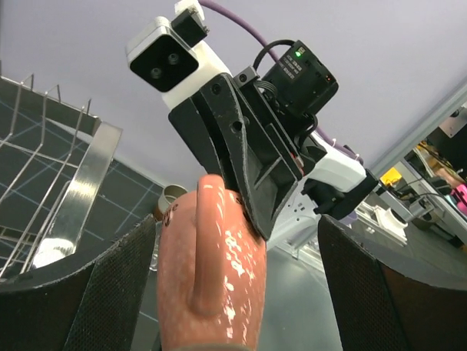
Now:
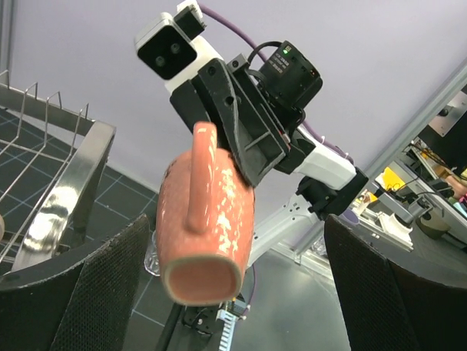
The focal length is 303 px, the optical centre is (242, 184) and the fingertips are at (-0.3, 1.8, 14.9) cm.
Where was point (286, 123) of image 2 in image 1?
[296, 131]
